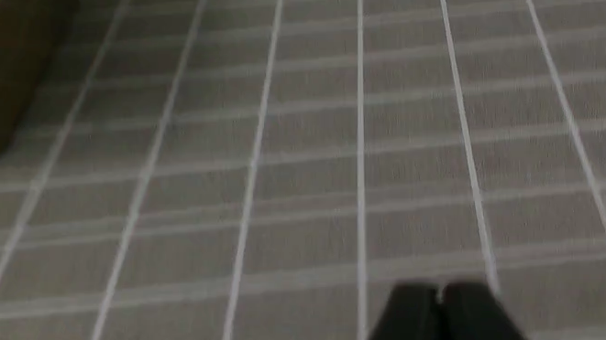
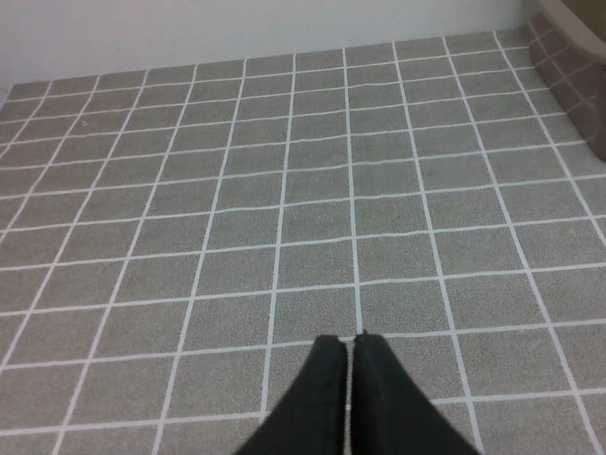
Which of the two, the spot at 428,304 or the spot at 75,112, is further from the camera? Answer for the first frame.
The spot at 75,112
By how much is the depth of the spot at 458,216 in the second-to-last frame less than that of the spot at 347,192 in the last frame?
5.1 centimeters
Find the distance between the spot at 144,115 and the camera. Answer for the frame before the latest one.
43.5 centimeters
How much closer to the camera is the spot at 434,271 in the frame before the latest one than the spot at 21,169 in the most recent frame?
13.5 centimeters
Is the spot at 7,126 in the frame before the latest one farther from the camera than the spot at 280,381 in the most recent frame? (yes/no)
Yes
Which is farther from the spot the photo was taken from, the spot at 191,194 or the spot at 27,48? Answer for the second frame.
The spot at 27,48
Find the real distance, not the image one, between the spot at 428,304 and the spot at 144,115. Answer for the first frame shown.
34.4 centimeters
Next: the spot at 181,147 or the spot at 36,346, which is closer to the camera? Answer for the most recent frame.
The spot at 36,346
